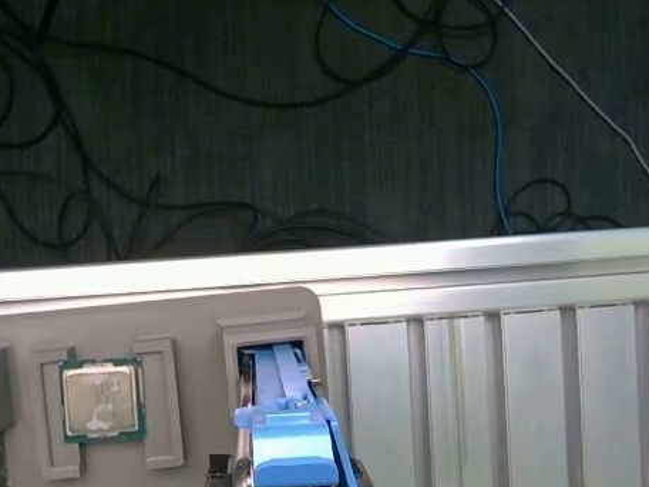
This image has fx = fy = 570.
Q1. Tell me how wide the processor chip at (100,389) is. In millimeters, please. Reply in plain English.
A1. From the image, the width of the processor chip at (100,389) is estimated at 35 millimeters.

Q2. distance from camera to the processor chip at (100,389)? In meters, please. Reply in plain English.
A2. The depth of the processor chip at (100,389) is 0.253 meters.

